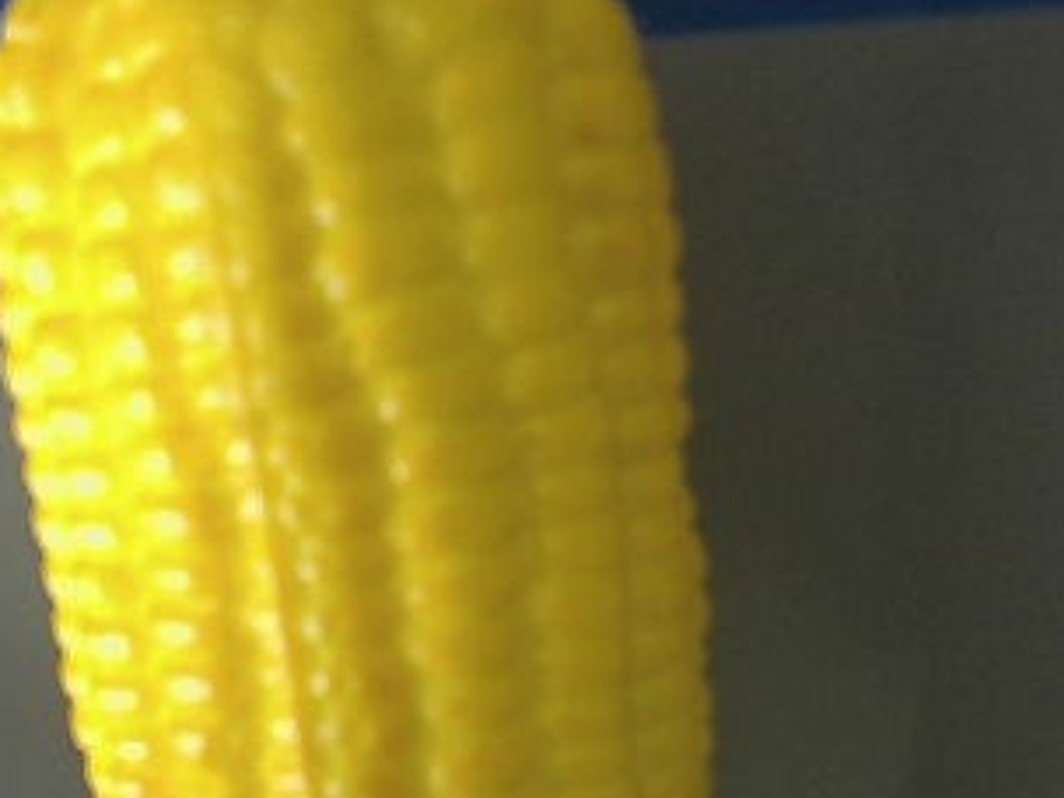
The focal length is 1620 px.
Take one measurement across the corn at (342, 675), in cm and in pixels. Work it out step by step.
True span ≈ 4.7 cm
Opposite edges: (70, 697), (702, 647)
Span in the image = sqrt((702 - 70)^2 + (697 - 647)^2) = 634 px
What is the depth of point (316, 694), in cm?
10.9
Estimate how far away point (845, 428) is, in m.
0.152
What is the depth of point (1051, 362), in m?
0.152
